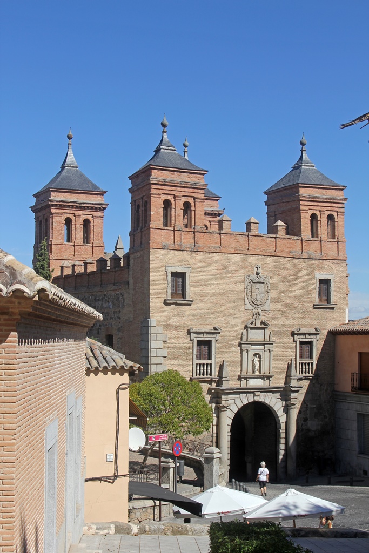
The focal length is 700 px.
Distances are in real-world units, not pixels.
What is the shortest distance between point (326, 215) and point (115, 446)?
20.9m

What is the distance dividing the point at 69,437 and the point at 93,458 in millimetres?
3980

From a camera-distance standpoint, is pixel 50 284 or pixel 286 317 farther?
pixel 286 317

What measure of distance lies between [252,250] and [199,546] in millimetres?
18911

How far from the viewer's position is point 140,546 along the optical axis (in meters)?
11.6

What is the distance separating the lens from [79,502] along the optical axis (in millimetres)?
12016

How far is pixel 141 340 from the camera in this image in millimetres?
28312

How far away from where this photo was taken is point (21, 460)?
614cm

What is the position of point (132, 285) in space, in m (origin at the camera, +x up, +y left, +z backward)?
(-0.40, 2.21, -29.92)

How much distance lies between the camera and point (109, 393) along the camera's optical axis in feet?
46.9

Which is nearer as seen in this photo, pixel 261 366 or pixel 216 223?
pixel 261 366

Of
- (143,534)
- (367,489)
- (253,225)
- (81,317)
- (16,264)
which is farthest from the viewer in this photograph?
(253,225)

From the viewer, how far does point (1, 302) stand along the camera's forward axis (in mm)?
5555

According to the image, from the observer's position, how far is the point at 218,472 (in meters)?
23.9

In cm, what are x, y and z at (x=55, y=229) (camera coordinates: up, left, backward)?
(265, 721, -3947)

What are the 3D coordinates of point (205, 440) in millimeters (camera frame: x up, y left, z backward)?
(-6655, -855, -28562)

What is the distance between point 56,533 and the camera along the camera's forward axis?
28.0 ft

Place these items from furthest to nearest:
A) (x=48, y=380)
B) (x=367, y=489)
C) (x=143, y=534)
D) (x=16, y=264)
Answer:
(x=367, y=489), (x=143, y=534), (x=48, y=380), (x=16, y=264)

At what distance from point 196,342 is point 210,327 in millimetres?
931

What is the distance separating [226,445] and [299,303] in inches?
282

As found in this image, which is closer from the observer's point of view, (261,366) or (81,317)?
(81,317)

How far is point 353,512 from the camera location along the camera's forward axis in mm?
21250

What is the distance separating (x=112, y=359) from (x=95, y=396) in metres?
0.87
